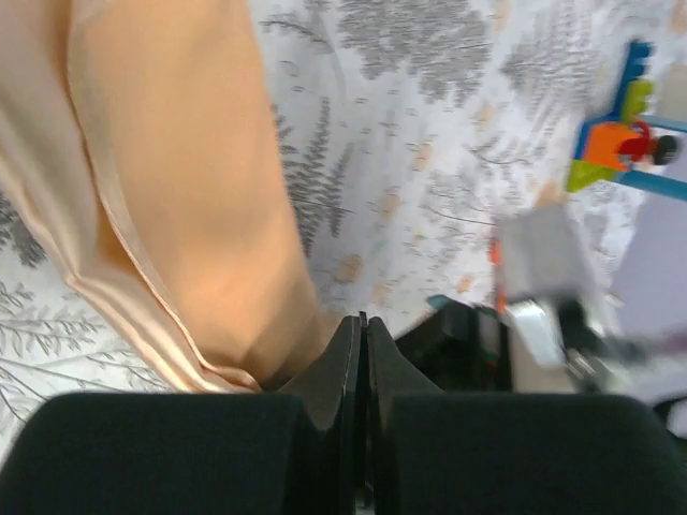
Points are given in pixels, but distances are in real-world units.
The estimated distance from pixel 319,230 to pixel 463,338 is 3.7 in.
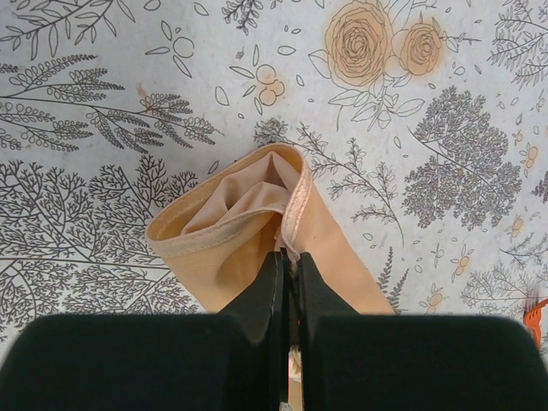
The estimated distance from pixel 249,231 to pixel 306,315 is 3.3 in.
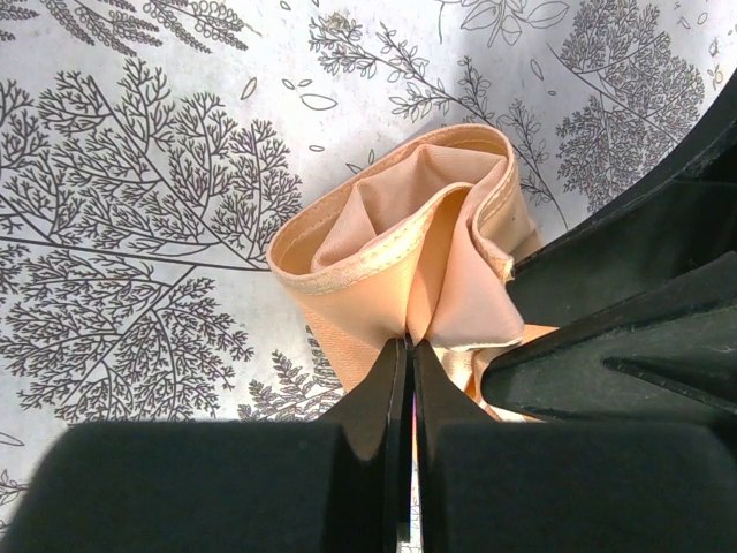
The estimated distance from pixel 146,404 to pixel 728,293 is 6.2 in.
